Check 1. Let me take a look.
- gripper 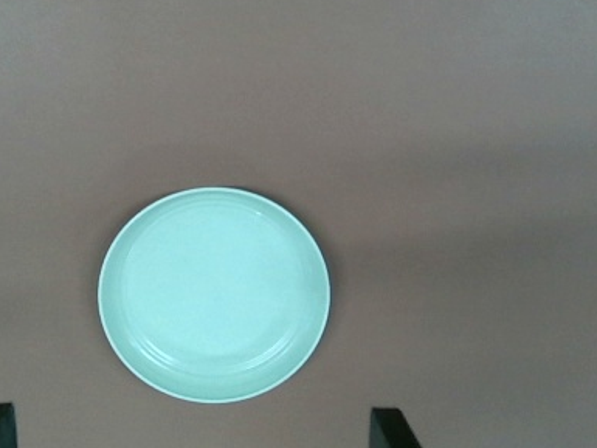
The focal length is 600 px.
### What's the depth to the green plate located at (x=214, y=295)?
around 53.2 cm

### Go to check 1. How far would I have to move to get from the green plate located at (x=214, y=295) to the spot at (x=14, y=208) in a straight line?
around 18.9 cm

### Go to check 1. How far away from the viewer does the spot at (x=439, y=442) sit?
around 60.3 cm

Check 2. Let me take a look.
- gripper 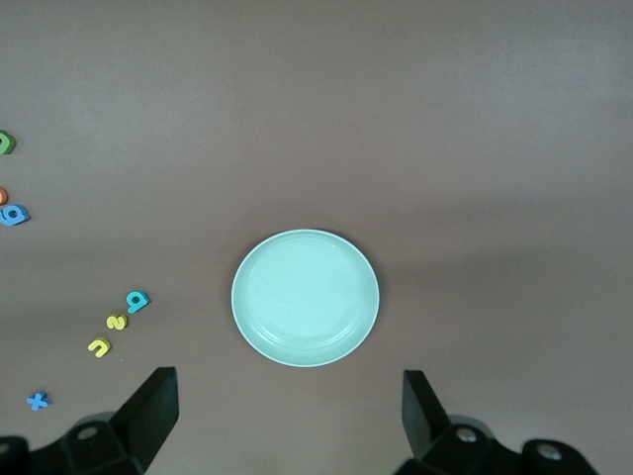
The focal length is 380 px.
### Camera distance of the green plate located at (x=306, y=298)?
around 53.4 cm

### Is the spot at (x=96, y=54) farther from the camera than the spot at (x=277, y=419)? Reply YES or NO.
NO

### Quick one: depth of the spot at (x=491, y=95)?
around 47.8 cm

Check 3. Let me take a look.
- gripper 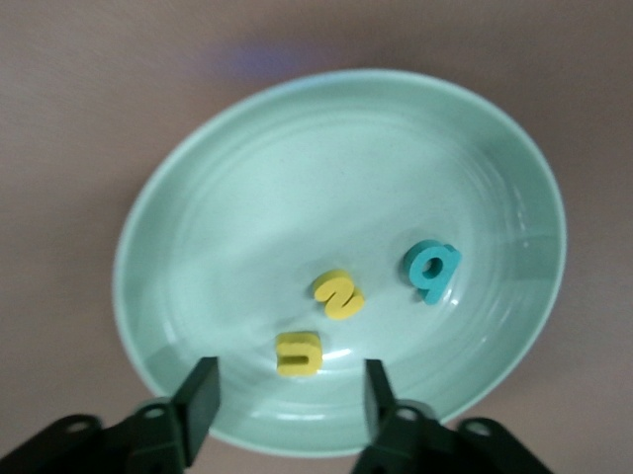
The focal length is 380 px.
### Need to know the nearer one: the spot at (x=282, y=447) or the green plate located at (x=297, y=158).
the green plate located at (x=297, y=158)

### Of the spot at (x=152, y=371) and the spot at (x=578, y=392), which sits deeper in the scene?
the spot at (x=578, y=392)

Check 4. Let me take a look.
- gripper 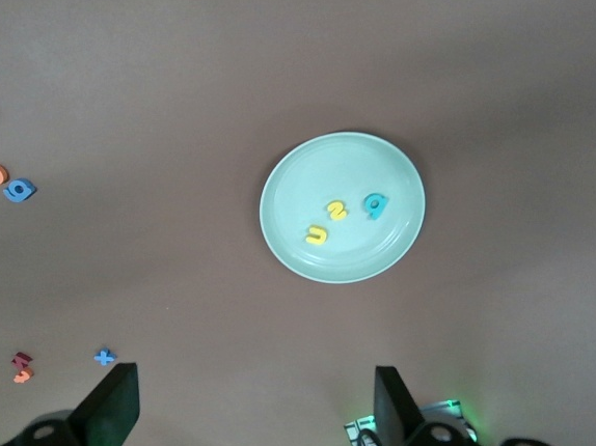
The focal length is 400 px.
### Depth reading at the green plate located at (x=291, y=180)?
around 48.6 cm

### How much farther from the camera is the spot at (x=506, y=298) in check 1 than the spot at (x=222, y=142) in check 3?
42.6 cm

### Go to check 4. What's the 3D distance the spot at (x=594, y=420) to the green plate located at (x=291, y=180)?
around 66.9 cm

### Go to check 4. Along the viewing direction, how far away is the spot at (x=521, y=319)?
around 58.8 cm

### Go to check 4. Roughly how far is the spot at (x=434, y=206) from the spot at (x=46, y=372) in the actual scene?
around 64.0 cm

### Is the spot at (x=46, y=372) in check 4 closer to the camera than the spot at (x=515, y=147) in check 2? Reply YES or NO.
NO

